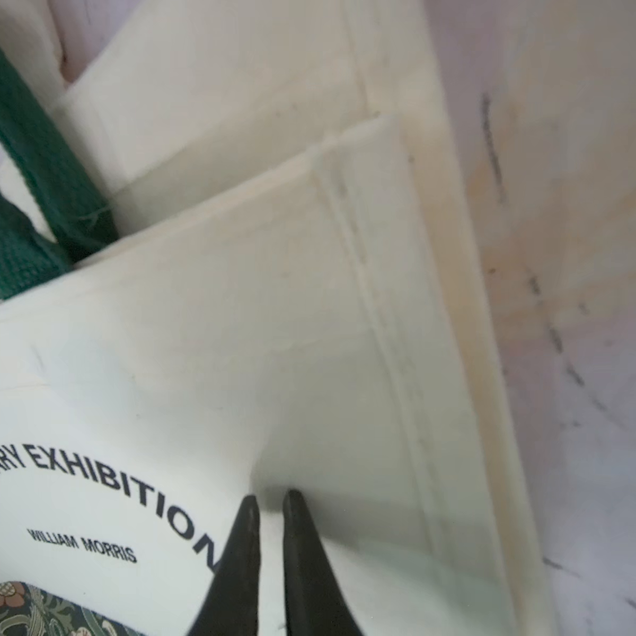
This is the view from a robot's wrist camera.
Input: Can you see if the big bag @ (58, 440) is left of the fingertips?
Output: yes
